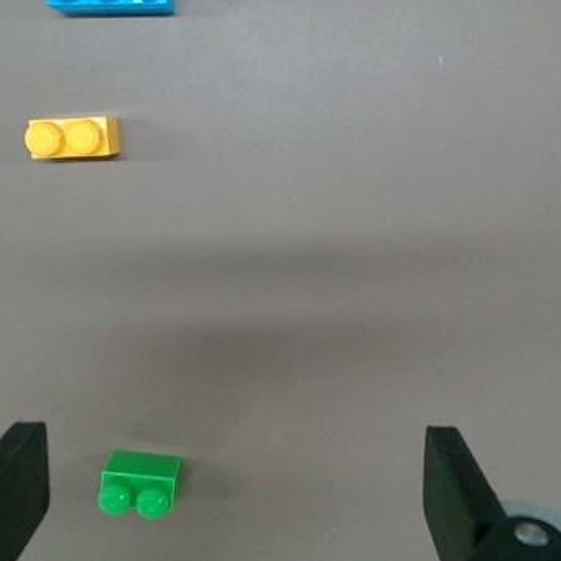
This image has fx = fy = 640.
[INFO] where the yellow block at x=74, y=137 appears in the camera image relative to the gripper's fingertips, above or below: Above.
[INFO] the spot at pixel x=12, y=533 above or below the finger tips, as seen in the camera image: Below.
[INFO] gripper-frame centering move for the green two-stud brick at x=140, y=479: 10.8 centimetres left / 20.8 centimetres down.
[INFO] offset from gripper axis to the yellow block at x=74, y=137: 15.0 centimetres left / 8.0 centimetres up.
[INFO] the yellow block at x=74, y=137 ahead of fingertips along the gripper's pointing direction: 33.9 centimetres.
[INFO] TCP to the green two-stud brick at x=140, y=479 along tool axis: 35.5 centimetres.
